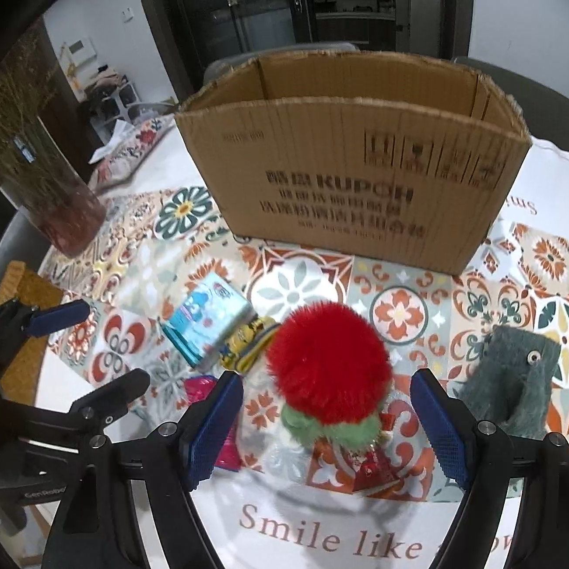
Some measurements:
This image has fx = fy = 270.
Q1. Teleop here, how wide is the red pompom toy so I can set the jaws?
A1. Something like 7.5cm.

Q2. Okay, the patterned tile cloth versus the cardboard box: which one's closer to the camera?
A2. The nearer one is the cardboard box.

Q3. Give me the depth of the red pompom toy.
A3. Depth: 14.2cm.

